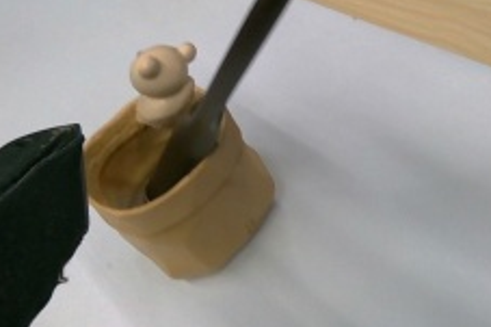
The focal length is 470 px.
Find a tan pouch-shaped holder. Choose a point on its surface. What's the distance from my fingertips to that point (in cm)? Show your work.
Where the fingertips would meet: pixel (304, 131), depth ≈ 11.2 cm
Tan pouch-shaped holder: pixel (189, 228), depth ≈ 21.4 cm
Ahead = object depth - fingertip depth = 21.4 - 11.2 = 10.2 cm
Right of the fingertips ≈ -4.4 cm
Down from the fingertips ≈ 5.0 cm
Straight-line distance = √(ahead² + right² + down²) = √(10.2² + (-4.4)² + 5.0²) = 12.2 cm
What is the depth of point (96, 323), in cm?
24.7
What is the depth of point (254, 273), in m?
0.247
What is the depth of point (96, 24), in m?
0.437
